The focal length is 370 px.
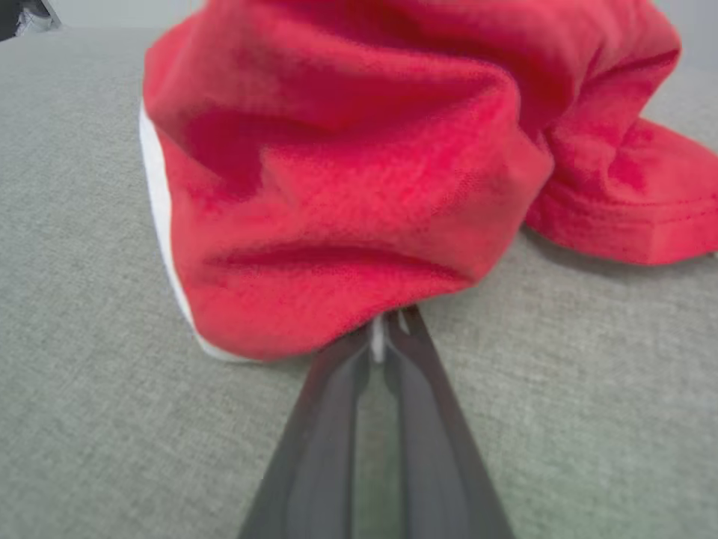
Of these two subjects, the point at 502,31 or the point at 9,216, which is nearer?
the point at 502,31

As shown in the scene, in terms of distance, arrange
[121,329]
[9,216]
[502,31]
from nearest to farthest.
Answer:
1. [502,31]
2. [121,329]
3. [9,216]

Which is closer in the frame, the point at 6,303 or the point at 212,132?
the point at 212,132

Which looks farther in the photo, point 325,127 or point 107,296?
point 107,296

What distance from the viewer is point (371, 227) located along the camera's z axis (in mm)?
72

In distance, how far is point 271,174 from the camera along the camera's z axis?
0.077 m

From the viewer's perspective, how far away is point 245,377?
0.332ft

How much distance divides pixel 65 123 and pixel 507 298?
0.841 ft

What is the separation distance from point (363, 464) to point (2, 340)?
0.415 feet

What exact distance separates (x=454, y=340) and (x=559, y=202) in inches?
1.95

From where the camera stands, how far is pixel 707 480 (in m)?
0.072

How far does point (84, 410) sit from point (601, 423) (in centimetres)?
13.5

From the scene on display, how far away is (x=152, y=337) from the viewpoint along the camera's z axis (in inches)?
4.46

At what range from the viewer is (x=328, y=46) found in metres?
0.060

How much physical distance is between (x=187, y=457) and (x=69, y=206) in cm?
12.9

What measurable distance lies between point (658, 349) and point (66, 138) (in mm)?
278

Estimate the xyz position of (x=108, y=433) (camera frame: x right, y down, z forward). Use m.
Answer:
(-0.067, 0.044, 0.099)

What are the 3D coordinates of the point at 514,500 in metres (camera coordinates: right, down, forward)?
(0.033, 0.050, 0.076)

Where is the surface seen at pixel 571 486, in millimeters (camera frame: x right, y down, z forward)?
(46, 47, 76)

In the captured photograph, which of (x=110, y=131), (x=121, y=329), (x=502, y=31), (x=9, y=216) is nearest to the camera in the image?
(x=502, y=31)

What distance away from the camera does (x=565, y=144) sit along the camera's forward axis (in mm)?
95

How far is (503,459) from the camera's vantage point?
3.18 inches

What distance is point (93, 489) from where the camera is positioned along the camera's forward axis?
9.1cm
